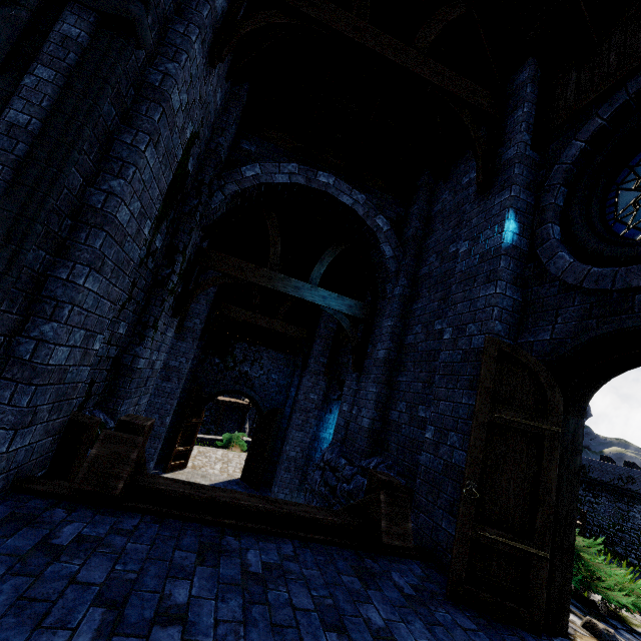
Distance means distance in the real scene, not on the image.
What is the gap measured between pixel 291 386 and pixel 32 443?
12.6 metres

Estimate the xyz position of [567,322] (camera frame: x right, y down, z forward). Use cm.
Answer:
(275, 2, 357)

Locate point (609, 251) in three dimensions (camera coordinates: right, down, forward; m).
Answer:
(3.04, -0.72, 3.38)

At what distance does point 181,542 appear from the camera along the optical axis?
2.82m

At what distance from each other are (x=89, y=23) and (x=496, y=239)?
15.9ft

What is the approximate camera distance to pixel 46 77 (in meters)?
2.24

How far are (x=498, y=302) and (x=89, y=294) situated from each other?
4.68 m

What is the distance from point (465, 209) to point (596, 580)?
6.00 meters

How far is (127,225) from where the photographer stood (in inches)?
136

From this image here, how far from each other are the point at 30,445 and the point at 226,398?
35.3 meters

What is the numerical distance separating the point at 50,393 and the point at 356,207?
21.0 ft

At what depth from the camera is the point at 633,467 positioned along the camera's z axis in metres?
43.1

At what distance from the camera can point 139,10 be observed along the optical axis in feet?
8.07

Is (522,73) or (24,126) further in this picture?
(522,73)

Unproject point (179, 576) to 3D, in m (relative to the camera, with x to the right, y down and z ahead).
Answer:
(-1.04, 1.90, 2.38)

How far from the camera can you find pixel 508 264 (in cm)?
430

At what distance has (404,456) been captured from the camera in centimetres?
550

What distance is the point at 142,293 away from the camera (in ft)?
18.0

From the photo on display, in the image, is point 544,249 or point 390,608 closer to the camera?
point 390,608

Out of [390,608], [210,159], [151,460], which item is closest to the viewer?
[390,608]

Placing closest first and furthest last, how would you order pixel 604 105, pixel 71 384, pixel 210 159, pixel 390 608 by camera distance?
1. pixel 390 608
2. pixel 71 384
3. pixel 604 105
4. pixel 210 159

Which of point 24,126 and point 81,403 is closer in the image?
point 24,126

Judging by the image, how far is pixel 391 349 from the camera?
689 centimetres
